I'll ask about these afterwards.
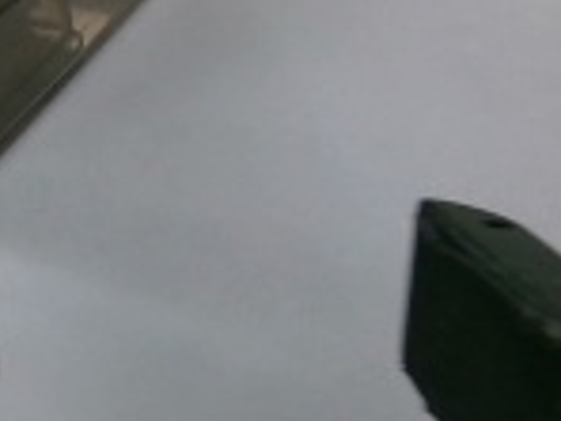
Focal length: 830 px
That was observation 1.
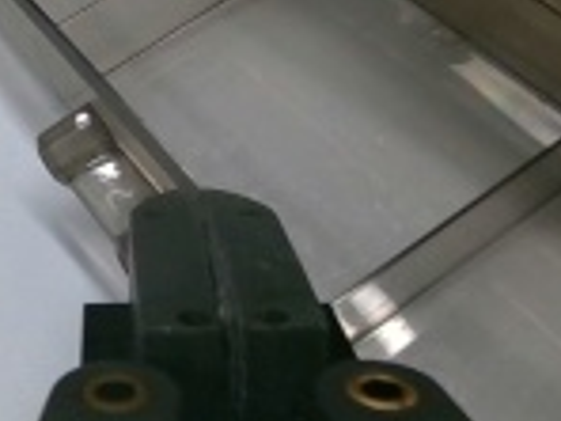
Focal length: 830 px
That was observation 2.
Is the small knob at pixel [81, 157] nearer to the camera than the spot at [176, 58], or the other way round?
the small knob at pixel [81, 157]
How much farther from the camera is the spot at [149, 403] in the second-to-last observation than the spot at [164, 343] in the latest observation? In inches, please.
3.0 in
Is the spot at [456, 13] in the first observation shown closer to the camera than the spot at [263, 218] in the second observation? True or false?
false
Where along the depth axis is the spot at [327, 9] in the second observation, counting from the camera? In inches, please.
approximately 6.6 in
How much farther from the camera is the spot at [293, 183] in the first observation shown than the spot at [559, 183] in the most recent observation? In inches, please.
2.1 in
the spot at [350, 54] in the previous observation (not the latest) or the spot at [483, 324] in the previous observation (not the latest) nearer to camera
the spot at [483, 324] in the previous observation (not the latest)
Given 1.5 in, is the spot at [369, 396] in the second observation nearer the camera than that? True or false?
false
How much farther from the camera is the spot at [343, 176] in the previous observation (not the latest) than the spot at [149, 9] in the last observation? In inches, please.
1.0 in
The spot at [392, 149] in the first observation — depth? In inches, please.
approximately 8.0 in
